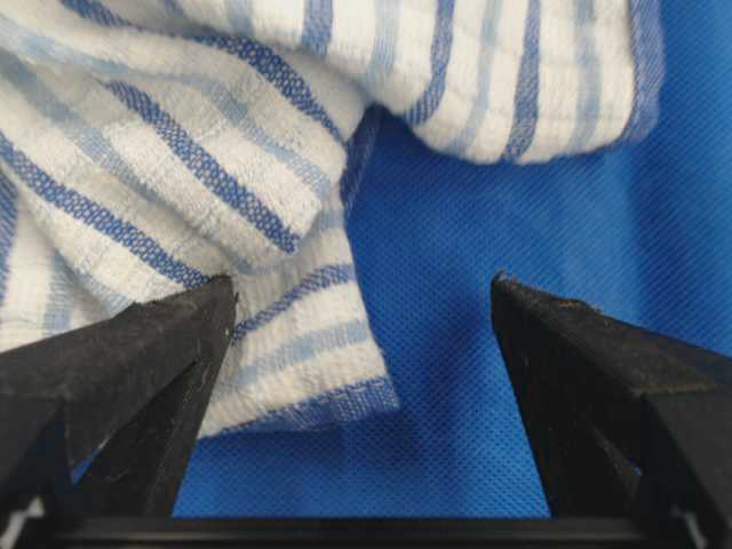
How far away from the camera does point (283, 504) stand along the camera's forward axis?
0.577 ft

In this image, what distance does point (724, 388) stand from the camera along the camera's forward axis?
0.09 meters

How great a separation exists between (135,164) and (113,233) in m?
0.01

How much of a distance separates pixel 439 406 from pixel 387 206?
51mm

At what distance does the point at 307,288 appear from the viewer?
0.16m

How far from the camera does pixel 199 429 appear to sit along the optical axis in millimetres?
145

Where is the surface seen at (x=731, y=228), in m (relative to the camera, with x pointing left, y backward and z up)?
(-0.094, -0.179, 0.010)

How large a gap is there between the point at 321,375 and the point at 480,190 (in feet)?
0.21

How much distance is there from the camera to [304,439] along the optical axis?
0.18m

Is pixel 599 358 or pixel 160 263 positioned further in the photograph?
pixel 160 263

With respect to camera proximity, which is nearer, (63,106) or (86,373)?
(86,373)

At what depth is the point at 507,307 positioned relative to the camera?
0.15 metres

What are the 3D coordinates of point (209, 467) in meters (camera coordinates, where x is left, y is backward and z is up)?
(0.035, -0.176, -0.048)

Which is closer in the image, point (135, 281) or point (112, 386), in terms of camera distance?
point (112, 386)

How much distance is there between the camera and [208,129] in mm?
145

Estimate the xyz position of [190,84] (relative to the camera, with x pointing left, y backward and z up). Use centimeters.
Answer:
(3.2, -14.3, 3.6)

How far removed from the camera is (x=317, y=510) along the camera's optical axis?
0.578 ft

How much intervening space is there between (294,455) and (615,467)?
0.264 ft

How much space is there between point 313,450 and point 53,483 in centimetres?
9.3

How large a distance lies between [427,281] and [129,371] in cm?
8.9

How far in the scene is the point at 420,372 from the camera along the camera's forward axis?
17.9 cm
